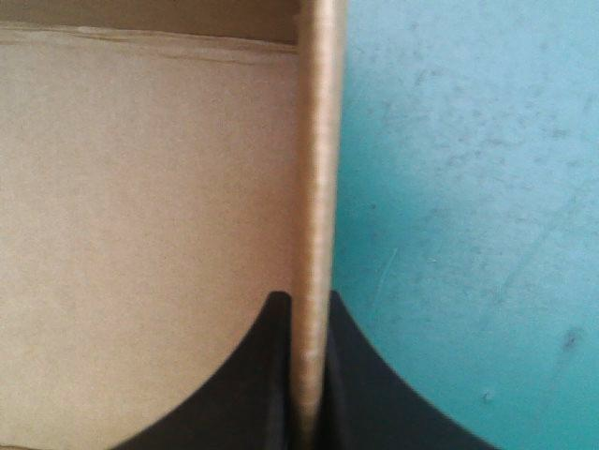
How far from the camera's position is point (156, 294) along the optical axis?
0.178 m

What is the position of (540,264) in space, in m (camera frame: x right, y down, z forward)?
(0.087, 0.022, 0.168)

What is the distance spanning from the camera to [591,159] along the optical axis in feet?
0.520

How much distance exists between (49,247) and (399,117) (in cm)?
13.9

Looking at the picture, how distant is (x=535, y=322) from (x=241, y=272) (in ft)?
0.363

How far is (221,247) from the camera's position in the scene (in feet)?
0.562

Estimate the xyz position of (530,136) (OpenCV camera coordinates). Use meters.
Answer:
(0.079, -0.023, 0.159)

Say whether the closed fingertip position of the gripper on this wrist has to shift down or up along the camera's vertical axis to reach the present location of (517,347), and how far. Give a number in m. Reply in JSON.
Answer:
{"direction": "down", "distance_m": 0.022}

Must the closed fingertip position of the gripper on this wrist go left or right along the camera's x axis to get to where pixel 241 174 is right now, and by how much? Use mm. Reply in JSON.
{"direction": "left", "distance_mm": 22}

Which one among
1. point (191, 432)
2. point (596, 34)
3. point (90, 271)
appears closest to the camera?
point (191, 432)

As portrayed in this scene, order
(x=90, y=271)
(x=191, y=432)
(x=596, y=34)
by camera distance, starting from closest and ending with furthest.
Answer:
(x=191, y=432), (x=596, y=34), (x=90, y=271)

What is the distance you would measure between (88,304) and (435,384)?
0.456ft

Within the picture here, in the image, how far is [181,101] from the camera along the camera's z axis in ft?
0.521

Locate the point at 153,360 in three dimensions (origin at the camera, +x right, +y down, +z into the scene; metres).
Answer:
(-0.058, 0.063, 0.186)

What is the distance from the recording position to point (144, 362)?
0.611ft

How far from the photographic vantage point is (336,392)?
7.5 cm

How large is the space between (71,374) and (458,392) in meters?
0.155

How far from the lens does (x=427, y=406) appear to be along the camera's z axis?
0.072 m

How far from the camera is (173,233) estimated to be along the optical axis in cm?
17.1

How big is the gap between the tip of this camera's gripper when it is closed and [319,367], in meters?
0.036

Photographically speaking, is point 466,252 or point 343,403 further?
point 466,252

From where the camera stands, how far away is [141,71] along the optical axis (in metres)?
0.158

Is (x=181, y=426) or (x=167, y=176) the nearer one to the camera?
(x=181, y=426)

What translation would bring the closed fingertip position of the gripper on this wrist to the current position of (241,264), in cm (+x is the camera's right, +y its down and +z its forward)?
(-2.2, -0.9, 5.0)

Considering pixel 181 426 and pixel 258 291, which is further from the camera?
pixel 258 291

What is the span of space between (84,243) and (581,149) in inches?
7.10

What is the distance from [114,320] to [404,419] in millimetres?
146
